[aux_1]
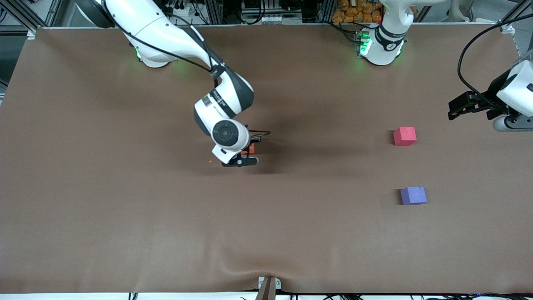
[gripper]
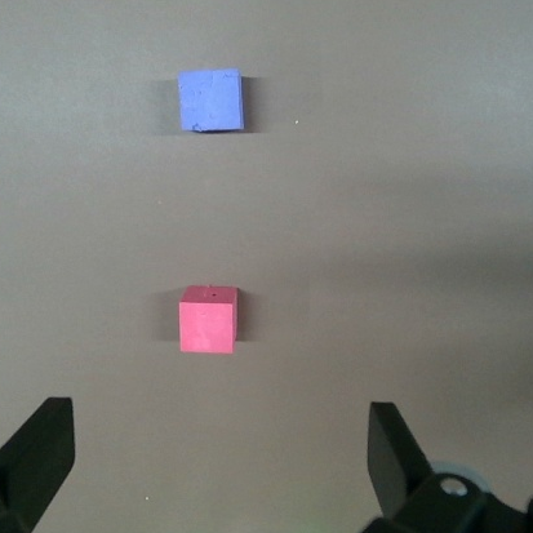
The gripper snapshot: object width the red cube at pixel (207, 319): 7 cm
